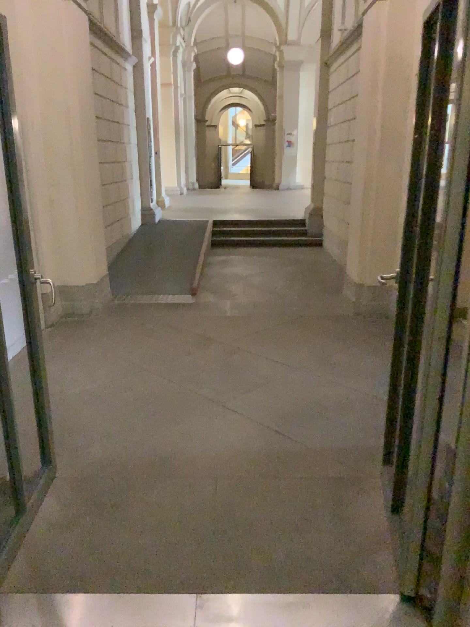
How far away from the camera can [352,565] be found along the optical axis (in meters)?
2.06

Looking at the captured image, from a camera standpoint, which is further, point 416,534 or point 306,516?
point 306,516

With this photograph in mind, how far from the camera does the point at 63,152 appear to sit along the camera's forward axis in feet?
16.2

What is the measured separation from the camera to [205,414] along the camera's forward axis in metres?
3.28

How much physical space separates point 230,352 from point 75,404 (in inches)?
52.7

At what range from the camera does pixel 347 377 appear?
3795 mm

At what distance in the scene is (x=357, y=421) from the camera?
3.20 m

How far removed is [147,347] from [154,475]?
70.7 inches

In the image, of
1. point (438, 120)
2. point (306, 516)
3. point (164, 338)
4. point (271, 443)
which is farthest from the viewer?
point (164, 338)

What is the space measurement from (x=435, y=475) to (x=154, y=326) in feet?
11.0

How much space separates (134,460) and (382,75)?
4225 millimetres

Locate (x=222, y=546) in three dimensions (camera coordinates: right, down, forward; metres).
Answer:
(-0.05, 1.00, 2.17)

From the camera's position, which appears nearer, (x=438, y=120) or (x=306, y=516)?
(x=438, y=120)

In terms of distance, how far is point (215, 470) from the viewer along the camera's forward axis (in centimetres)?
269

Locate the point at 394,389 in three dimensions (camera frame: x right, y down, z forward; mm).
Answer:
(762, 394, 2469)

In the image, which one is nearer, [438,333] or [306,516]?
[438,333]

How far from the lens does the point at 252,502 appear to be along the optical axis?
2.45 meters

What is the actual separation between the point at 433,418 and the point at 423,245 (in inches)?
25.9

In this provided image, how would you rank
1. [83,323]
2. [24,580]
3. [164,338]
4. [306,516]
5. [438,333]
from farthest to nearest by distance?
[83,323], [164,338], [306,516], [24,580], [438,333]

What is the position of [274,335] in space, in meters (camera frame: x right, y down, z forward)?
(0.36, 0.26, 4.60)

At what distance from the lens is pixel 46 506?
2.41 m

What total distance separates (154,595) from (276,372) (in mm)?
2141

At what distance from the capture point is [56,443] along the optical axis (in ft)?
9.56
